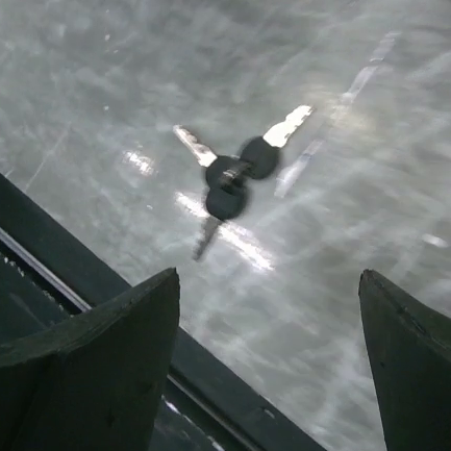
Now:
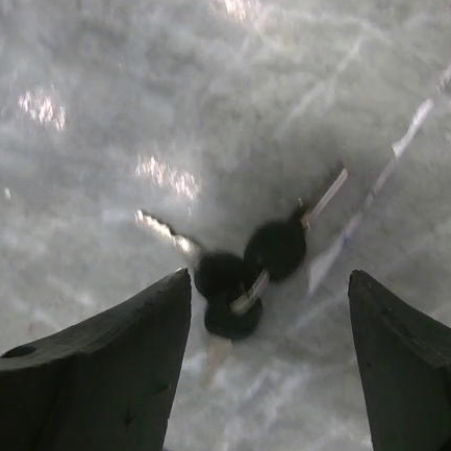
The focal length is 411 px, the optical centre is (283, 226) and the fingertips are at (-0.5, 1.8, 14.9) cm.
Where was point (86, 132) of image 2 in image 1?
[159, 74]
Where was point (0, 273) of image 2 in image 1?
[88, 160]
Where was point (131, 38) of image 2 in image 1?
[194, 21]
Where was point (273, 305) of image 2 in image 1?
[251, 200]
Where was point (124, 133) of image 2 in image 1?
[180, 76]
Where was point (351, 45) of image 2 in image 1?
[322, 30]
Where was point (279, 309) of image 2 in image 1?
[255, 203]
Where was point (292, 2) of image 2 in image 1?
[289, 4]
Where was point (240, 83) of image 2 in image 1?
[252, 50]
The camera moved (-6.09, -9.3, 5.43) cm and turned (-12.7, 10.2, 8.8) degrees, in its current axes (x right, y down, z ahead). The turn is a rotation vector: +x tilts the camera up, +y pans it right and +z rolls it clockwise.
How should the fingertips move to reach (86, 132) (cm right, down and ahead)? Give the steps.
Same point in image 1: (159, 74)
Lens distortion: small
Corrected for the turn = (159, 74) rotated by (12.7, -10.2, -8.8) degrees = (18, -27)
Shift in y = -27 - 132 = -159 px
Pixels from centre = -27 - 226 = -253 px
Depth = (focal length * move down - pixels from centre * move ahead) / shift = (411 * (-9.3) - (-253) * 5.43) / (-159) = (-3822.3 - (-1373.79)) / (-159) = -2448.51 / (-159) = 15.4 cm
Right of the camera = (x - centre x) * depth / focal length = (86 - 283) * 15.4 / 411 = -7.4 cm
Down from the camera = (y - centre y) * depth / focal length = (132 - 226) * 15.4 / 411 = -3.5 cm
From the fingertips = (right, down, depth) - fingertips = (-7.4, -3.5, 15.4) - (-0.5, 1.8, 14.9) = (-6.9, -5.3, 0.5) cm
Would closing now pinch that exact spot? no
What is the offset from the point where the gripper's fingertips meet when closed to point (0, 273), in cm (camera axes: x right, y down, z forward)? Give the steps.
Same point in image 1: (88, 160)
Lens distortion: small
Corrected for the turn = (88, 160) rotated by (12.7, -10.2, -8.8) degrees = (-44, 91)
Shift in y = 91 - 273 = -182 px
Pixels from centre = 91 - 226 = -135 px
Depth = (focal length * move down - pixels from centre * move ahead) / shift = (411 * (-9.3) - (-135) * 5.43) / (-182) = (-3822.3 - (-733.05)) / (-182) = -3089.25 / (-182) = 17.0 cm
Right of the camera ~ -11.9 cm
Down from the camera ~ 2.0 cm
From the fingertips = (right, down, depth) - fingertips = (-11.9, 2.0, 17.0) - (-0.5, 1.8, 14.9) = (-11.4, 0.2, 2.1) cm
Would closing now pinch that exact spot? no
